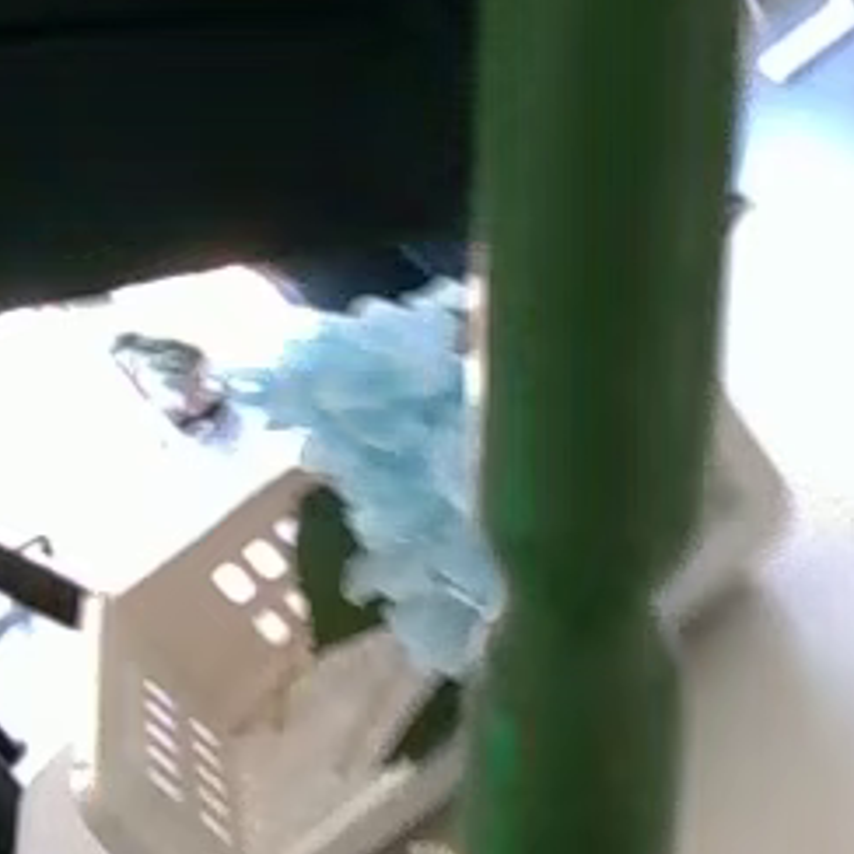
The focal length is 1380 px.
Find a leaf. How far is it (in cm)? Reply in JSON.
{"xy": [323, 544], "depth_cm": 67.6}
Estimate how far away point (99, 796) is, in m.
0.65
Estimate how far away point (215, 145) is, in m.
0.10
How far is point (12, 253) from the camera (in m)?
0.09
